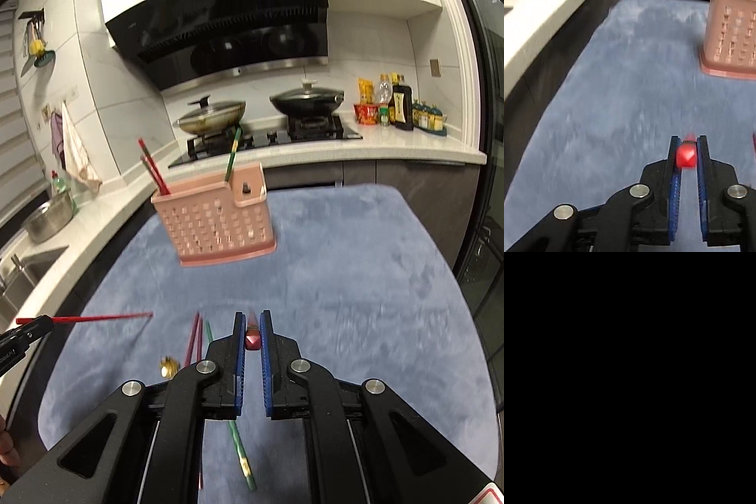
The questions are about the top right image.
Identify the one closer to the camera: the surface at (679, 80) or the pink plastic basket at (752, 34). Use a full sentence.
Weighing the surface at (679, 80) against the pink plastic basket at (752, 34) for camera distance, the nearer is the pink plastic basket at (752, 34).

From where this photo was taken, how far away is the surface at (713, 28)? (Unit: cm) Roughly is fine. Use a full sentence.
The camera sees the surface at (713, 28) at a depth of 32 cm.

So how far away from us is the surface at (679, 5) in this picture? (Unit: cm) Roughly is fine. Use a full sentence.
The z-distance from the camera to the surface at (679, 5) is 52 cm.

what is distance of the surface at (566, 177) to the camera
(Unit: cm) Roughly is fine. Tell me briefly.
The surface at (566, 177) is at a depth of 29 cm.

